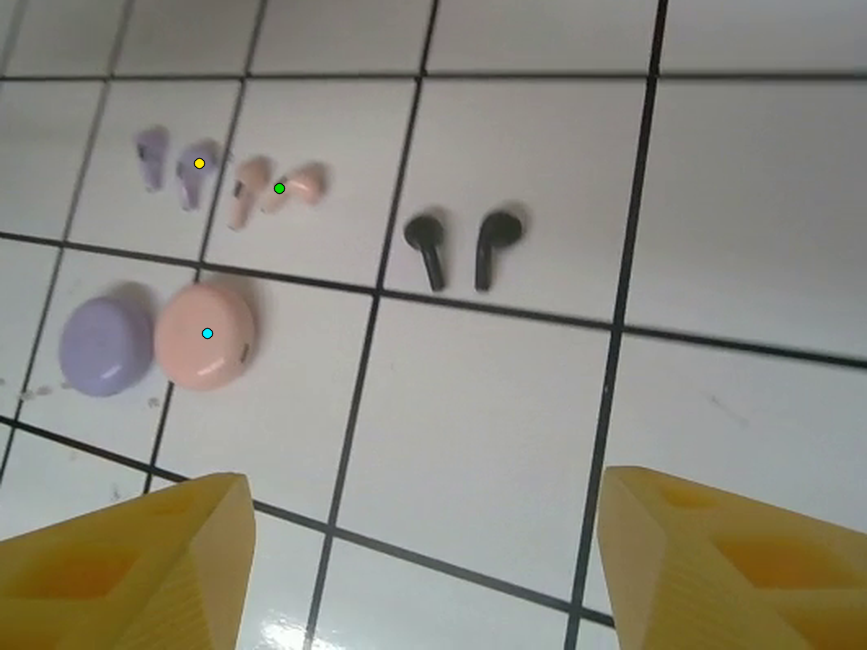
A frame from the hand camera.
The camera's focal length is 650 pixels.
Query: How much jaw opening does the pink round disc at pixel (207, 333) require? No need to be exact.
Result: 48 mm
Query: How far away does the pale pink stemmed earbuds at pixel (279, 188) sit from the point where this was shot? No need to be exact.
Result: 296 mm
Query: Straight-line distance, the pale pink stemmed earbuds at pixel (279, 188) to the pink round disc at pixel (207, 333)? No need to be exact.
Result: 73 mm
